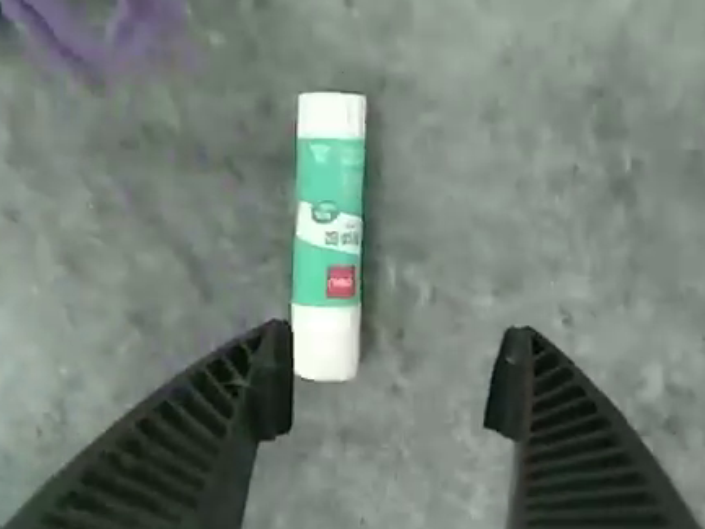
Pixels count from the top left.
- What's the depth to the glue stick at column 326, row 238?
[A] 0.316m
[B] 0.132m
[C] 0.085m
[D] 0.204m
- D
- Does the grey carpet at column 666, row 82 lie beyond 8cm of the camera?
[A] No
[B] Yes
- B
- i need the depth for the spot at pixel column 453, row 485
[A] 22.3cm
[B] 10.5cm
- A
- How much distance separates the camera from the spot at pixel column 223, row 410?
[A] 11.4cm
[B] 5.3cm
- A
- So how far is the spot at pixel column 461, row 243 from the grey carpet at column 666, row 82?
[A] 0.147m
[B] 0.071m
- B
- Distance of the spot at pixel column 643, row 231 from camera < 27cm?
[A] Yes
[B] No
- A
